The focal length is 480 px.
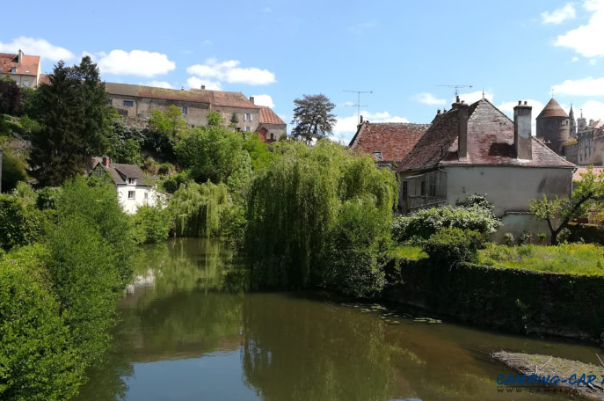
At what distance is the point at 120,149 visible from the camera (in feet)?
199

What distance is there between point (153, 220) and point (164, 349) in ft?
85.6

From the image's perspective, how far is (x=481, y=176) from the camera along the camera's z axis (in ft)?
77.9

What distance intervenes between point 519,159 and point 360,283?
1104 centimetres

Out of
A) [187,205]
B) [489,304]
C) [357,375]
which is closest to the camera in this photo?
[357,375]

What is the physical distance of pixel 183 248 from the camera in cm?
3707

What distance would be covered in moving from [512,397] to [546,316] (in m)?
5.34

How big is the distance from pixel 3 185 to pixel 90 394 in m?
40.7

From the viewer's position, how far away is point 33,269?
1050 centimetres

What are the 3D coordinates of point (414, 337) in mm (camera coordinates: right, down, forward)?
(3601, 4378, 15469)

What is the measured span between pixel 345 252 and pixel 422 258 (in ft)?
9.86

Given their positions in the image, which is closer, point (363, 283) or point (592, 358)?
point (592, 358)

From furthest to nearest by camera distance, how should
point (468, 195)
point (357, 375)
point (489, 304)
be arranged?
point (468, 195) > point (489, 304) > point (357, 375)

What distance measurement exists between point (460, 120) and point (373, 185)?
607cm

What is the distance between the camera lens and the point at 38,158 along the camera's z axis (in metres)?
42.7

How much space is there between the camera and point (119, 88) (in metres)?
78.5

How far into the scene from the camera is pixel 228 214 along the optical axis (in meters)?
37.3

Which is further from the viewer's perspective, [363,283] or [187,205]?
[187,205]

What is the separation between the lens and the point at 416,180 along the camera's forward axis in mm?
27724

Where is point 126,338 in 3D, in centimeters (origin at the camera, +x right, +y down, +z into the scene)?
(-550, 430, 1500)

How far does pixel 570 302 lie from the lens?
14824 millimetres

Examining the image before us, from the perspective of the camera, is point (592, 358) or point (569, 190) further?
point (569, 190)

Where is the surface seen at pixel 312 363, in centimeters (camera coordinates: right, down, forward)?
(29, 446, 1316)
